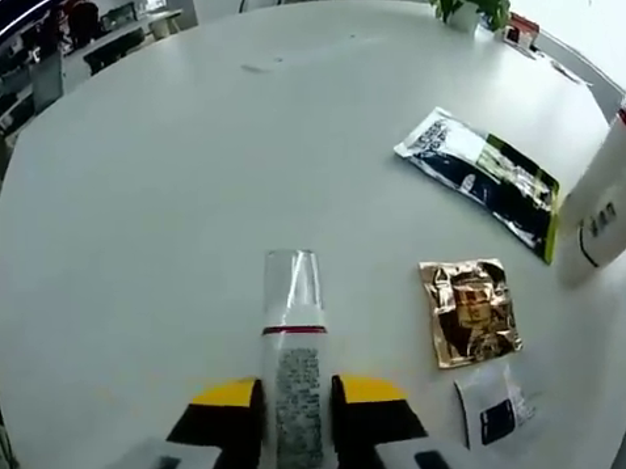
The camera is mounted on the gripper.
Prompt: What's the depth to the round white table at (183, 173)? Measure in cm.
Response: 20.4 cm.

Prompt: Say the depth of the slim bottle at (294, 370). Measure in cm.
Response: 9.4 cm.

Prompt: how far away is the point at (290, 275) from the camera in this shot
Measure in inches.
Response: 4.9 in.

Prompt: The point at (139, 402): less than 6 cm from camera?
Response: No.

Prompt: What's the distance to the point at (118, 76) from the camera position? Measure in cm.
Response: 41.7 cm.

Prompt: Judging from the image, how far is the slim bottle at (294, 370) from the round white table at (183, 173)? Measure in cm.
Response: 17.9 cm.

